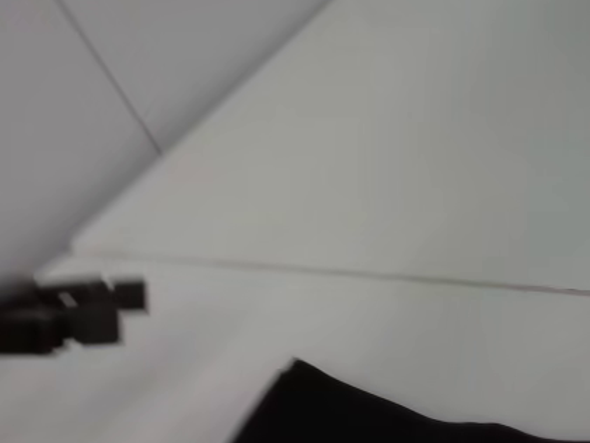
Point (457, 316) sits 50 centimetres from the camera.
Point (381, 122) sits 77 centimetres from the camera.
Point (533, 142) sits 62 centimetres from the camera.
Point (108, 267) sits 81 centimetres from the camera.
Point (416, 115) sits 75 centimetres from the camera.
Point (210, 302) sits 65 centimetres from the camera.
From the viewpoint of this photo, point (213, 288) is 67 centimetres away.
